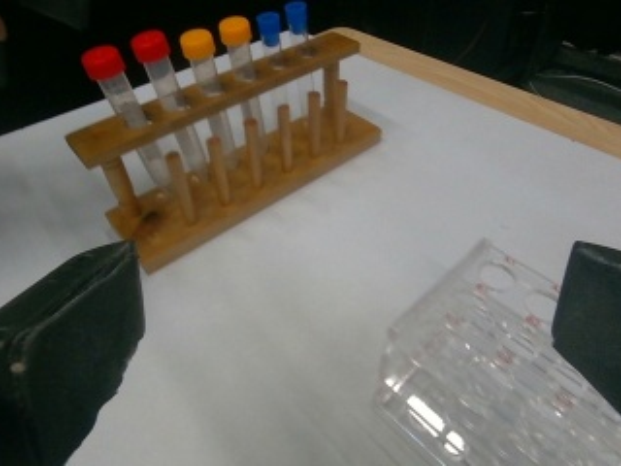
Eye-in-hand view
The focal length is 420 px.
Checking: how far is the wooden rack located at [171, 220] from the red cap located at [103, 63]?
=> 11.5 cm
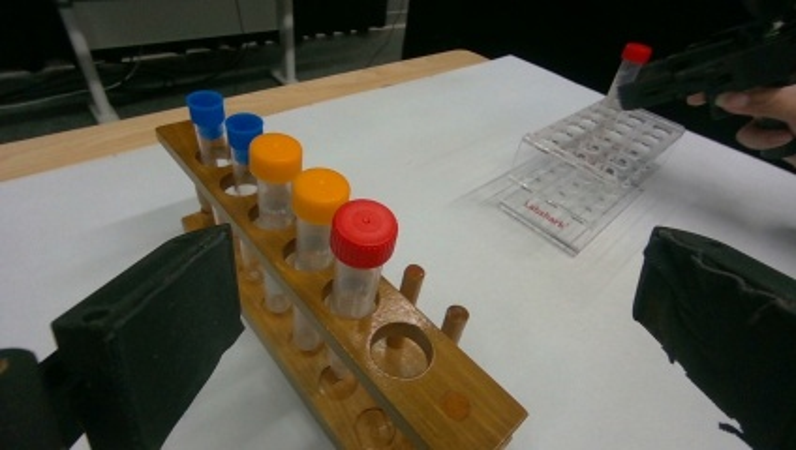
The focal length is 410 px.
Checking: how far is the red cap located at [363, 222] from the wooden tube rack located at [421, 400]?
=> 6.2 cm
